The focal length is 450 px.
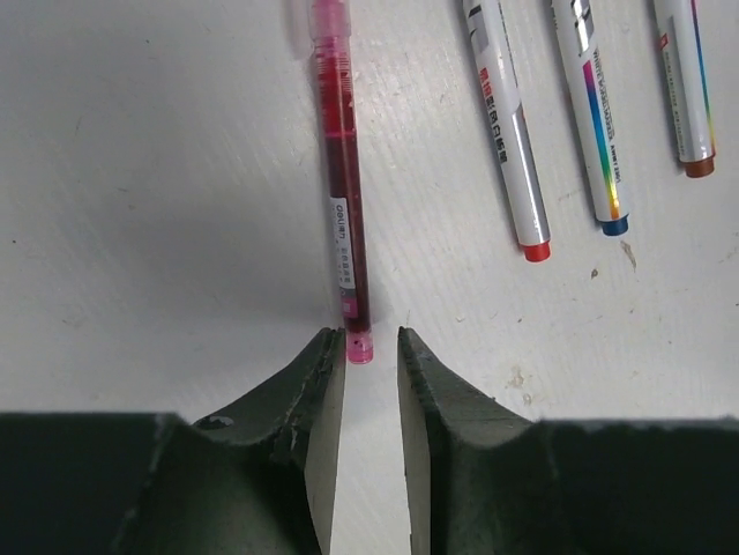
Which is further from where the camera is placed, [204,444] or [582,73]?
[582,73]

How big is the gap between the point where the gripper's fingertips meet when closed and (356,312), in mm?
9

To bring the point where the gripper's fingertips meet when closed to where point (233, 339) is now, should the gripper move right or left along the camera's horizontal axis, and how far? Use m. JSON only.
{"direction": "left", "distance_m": 0.046}

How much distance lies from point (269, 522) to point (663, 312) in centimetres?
19.7

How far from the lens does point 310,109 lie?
0.132 metres

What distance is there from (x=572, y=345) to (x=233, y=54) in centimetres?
16.6

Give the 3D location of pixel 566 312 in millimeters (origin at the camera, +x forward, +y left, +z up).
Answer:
(183, -80, -12)

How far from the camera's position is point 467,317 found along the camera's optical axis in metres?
0.172

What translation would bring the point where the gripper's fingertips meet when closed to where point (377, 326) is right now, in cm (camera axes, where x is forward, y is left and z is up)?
(1.5, -0.2, 0.2)

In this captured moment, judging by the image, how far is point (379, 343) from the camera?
16.7cm

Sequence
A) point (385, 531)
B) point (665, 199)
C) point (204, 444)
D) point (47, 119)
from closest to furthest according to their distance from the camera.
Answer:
1. point (204, 444)
2. point (47, 119)
3. point (665, 199)
4. point (385, 531)

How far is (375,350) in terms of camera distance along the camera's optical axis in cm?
16.7

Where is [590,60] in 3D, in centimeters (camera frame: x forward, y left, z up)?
(13.8, -6.8, 6.8)

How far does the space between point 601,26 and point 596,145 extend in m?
0.037

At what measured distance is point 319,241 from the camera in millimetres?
147

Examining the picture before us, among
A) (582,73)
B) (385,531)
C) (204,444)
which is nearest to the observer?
(204,444)

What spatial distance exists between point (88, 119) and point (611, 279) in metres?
0.189

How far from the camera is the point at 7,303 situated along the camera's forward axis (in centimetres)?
13.1

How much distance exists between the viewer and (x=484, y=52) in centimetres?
13.1

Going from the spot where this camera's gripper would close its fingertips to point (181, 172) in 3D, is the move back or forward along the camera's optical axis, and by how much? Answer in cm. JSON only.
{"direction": "back", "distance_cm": 1.9}

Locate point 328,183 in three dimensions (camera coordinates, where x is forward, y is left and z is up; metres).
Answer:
(0.141, 0.013, 0.031)

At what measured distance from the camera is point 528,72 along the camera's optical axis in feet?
0.471

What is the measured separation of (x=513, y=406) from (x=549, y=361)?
2.5cm

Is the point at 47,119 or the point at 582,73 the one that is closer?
the point at 47,119

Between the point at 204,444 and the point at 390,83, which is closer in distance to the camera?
the point at 204,444

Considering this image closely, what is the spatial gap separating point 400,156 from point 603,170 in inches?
2.78

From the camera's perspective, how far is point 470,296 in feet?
0.554
